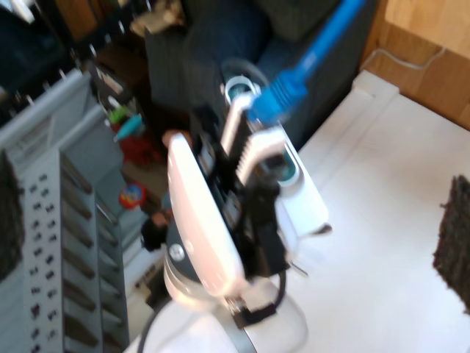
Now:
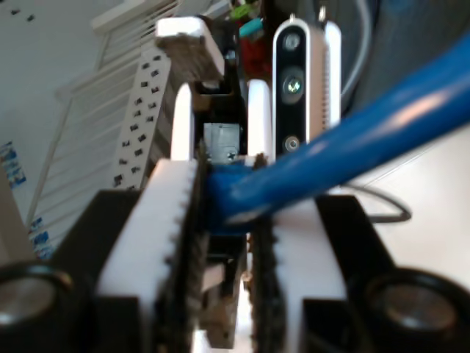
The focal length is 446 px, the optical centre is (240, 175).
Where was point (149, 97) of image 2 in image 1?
[46, 217]
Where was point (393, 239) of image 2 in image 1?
[325, 268]
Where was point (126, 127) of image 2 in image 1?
[29, 253]
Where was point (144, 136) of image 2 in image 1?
[51, 256]
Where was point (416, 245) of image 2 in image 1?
[346, 266]
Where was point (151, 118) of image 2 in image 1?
[54, 237]
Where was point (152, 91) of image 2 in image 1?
[47, 210]
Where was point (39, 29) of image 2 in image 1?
out of view
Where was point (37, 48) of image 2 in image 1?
out of view
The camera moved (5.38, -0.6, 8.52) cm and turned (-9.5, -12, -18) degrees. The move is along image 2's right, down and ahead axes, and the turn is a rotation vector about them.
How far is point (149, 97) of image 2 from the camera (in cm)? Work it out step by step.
In image 1: (46, 217)
Lens distortion: small
Without the rotation = (46, 217) rotated by (9.5, 12, 18) degrees = (155, 99)
Parallax in x = 155 - 149 = 6 px, too small to triangulate
Depth by eye ≈ 447.2 cm
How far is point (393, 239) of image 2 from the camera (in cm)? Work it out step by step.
In image 1: (325, 268)
Lens distortion: small
Without the rotation = (325, 268) rotated by (9.5, 12, 18) degrees = (399, 234)
Parallax in x = 399 - 393 = 6 px, too small to triangulate
Depth by eye ≈ 150.0 cm
